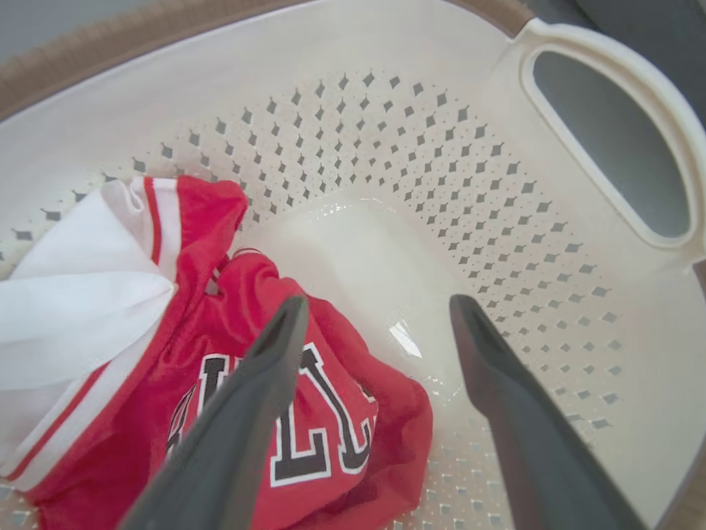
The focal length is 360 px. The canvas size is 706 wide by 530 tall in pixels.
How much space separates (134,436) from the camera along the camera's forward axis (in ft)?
0.525

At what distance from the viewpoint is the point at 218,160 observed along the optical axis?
0.554ft

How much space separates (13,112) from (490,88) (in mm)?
168

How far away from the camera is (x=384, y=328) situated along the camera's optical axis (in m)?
0.230

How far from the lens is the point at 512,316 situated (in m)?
0.214

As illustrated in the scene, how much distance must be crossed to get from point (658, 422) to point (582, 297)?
0.064m

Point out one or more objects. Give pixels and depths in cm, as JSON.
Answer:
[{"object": "clothing", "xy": [239, 294], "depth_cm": 16.4}, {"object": "basket", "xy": [432, 148], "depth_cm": 19.9}]

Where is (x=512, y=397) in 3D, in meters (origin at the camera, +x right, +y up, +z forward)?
(0.040, -0.033, 0.084)

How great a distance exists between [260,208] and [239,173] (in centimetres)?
3.6

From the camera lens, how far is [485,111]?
165mm

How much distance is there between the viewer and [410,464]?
0.190 m

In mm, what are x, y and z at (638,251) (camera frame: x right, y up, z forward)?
(121, 6, 139)

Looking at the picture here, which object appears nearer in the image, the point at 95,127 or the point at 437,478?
the point at 95,127

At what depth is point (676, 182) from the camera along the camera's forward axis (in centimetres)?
12.3

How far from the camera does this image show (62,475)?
5.73 inches

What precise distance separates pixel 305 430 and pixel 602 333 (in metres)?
0.147

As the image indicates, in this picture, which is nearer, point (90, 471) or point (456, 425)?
point (90, 471)

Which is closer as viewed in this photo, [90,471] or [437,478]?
[90,471]
